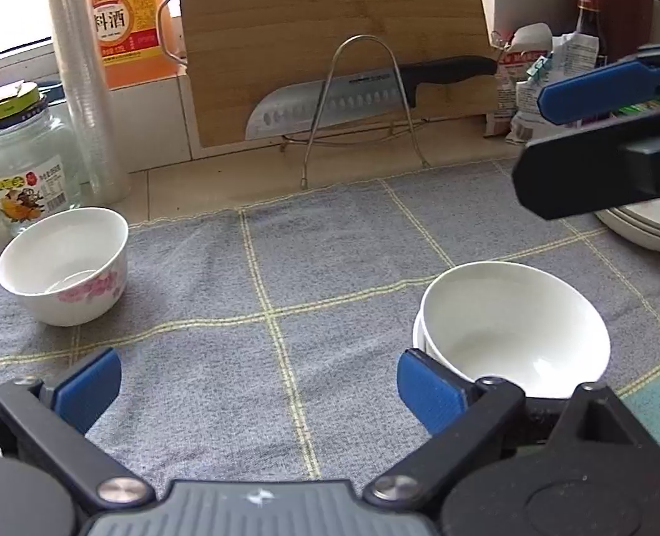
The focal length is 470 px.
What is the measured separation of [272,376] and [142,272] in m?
0.158

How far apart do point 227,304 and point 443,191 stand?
25.4cm

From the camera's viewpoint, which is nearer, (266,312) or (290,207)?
(266,312)

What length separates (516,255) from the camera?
38.7 centimetres

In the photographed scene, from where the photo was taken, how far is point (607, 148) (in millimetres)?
88

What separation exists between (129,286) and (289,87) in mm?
242

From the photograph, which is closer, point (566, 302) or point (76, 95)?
point (566, 302)

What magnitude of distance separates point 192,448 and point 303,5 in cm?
41.5

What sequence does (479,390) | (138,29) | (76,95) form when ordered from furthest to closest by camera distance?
1. (138,29)
2. (76,95)
3. (479,390)

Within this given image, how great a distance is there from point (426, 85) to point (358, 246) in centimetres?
21.2

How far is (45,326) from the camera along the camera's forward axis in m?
0.316

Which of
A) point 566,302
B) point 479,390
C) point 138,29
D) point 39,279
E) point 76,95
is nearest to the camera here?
point 479,390

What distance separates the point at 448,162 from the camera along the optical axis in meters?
0.519

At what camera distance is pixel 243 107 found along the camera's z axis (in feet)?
1.423

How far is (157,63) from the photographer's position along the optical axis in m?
0.462

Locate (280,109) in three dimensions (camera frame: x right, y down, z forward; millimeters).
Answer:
(-46, -156, 440)

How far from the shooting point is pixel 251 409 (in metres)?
0.274

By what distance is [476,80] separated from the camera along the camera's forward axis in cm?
49.2

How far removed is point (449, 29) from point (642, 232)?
304mm

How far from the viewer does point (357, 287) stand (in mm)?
358

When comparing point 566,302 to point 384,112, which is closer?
point 566,302

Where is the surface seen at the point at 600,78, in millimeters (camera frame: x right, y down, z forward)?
(114, -73, 156)

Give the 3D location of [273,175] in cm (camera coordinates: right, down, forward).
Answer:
(-6.0, -10.0, 50.0)
